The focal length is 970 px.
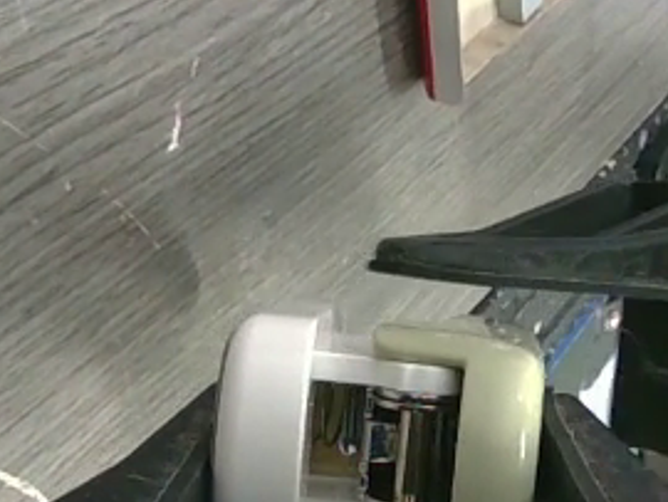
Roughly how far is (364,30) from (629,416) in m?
0.10

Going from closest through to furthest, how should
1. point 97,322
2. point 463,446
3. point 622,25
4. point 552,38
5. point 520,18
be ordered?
point 463,446 → point 97,322 → point 520,18 → point 552,38 → point 622,25

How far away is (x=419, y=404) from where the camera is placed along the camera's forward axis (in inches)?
4.71

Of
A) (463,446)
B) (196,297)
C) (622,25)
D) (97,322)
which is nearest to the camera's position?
(463,446)

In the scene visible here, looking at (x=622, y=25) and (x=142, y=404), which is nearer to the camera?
(x=142, y=404)

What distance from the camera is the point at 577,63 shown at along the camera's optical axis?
328mm

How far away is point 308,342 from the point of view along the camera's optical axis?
118mm

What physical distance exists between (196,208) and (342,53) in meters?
0.05

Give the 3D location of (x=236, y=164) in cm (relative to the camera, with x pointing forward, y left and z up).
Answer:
(20.0, 2.0, 1.7)

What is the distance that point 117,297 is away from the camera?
0.599 ft

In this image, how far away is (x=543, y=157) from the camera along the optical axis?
12.86 inches

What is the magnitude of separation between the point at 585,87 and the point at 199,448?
261 millimetres

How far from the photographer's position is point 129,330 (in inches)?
7.39

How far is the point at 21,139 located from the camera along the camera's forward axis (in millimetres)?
156

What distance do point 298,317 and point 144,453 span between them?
0.03 meters

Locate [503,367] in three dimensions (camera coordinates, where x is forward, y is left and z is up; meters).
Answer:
(0.117, -0.021, -0.014)

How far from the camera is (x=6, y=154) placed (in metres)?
0.15

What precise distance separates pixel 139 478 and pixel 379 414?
3.2 cm

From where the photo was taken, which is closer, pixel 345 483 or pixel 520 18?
pixel 345 483

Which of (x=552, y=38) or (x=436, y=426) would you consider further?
(x=552, y=38)

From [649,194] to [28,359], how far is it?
0.14 meters

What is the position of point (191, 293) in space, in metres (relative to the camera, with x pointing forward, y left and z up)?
(0.199, 0.029, -0.009)

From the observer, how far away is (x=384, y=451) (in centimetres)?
12.0
